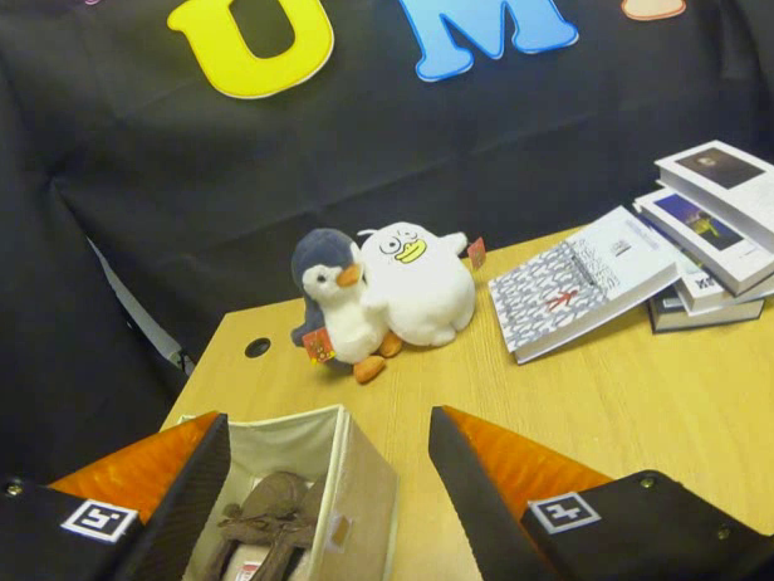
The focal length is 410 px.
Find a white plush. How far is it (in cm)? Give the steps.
Position in the image: (420, 281)
Edges: (368, 289), (472, 278)
Apparent size = √((472 − 368)² + (289 − 278)²) = 105 px
Actual size ≈ 14.8 cm
Depth = focal length × actual size ÷ apparent size = 410 × 14.8 ÷ 105 = 57.8 cm
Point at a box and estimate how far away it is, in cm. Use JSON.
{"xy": [308, 444], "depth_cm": 36.1}
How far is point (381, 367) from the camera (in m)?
0.57
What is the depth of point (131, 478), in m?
0.09
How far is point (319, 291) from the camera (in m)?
0.54
